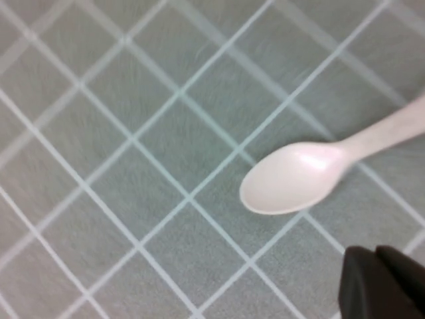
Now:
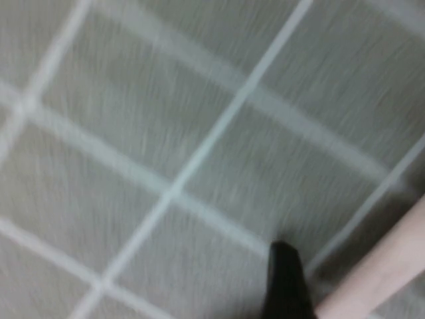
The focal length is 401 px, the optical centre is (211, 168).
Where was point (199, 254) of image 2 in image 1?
[298, 140]
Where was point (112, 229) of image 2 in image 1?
[252, 117]
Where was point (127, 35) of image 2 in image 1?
[287, 23]
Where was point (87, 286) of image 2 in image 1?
[229, 148]
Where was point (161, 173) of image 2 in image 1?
[287, 91]
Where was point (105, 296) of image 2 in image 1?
[237, 156]
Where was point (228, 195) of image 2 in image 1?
[321, 109]
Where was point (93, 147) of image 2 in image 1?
[255, 72]
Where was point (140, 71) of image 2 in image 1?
[289, 40]
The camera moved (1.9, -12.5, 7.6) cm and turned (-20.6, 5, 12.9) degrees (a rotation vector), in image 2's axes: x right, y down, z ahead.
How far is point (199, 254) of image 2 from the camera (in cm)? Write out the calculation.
Same point in image 1: (298, 140)
Lens distortion: small
Corrected for the turn = (298, 140) rotated by (20.6, -5, -12.9) degrees = (243, -30)
Parallax in y = -30 − 254 = -284 px
Pixels from centre = -30 − 168 = -198 px
Depth = (focal length × move down − pixels from centre × move ahead) / parallax = (401 × (-12.5) − (-198) × 7.6) / (-284) = (-5012.5 − (-1504.8)) / (-284) = -3507.7 / (-284) = 12.4 cm
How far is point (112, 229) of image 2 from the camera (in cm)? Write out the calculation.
Same point in image 1: (252, 117)
Lens distortion: small
Corrected for the turn = (252, 117) rotated by (20.6, -5, -12.9) degrees = (188, -47)
Parallax in y = -47 − 229 = -276 px
Pixels from centre = -47 − 168 = -215 px
Depth = (focal length × move down − pixels from centre × move ahead) / parallax = (401 × (-12.5) − (-215) × 7.6) / (-276) = (-5012.5 − (-1634)) / (-276) = -3378.5 / (-276) = 12.2 cm
